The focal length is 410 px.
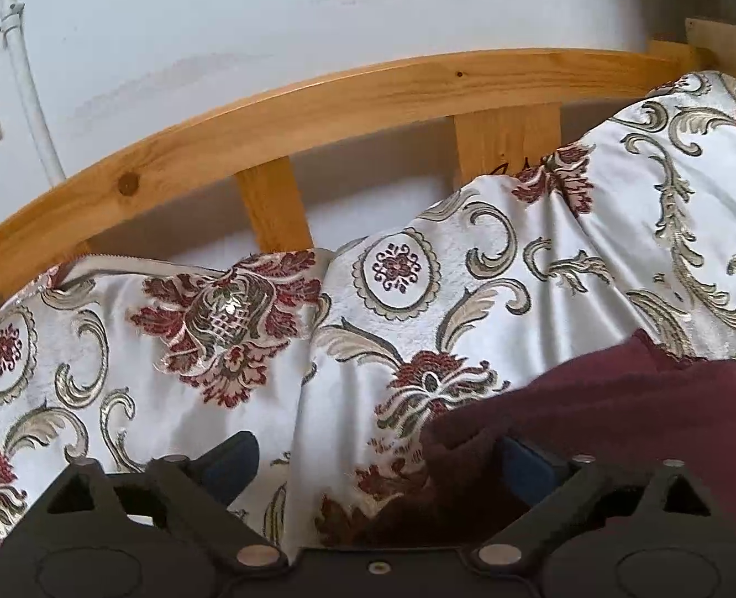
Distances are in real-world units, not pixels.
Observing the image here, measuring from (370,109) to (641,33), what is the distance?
374 millimetres

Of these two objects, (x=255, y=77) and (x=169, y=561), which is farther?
(x=255, y=77)

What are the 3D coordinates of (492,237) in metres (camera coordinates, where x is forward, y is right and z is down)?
(0.300, 0.091, -0.046)

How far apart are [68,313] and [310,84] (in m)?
0.28

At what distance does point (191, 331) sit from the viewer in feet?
1.03

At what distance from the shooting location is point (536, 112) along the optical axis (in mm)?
340

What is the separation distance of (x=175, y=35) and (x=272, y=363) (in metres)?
0.34

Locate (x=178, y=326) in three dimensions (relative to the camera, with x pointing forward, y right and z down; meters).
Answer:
(0.316, -0.154, 0.020)

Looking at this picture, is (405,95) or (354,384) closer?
(354,384)

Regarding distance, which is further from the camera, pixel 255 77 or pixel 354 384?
pixel 255 77

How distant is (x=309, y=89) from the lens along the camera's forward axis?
12.42 inches

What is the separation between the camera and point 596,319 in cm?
21.4

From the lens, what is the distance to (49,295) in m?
0.30

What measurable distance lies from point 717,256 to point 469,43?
310 mm

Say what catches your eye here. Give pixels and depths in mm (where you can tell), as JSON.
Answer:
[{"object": "maroon garment", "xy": [651, 414], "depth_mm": 150}, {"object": "curved wooden rail", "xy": [319, 116], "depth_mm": 327}, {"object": "bedspread", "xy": [458, 287], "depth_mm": 285}, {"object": "pipe", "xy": [26, 71]}]

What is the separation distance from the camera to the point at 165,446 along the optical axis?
9.96 inches

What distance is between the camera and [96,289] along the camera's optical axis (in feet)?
1.04

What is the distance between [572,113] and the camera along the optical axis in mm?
344
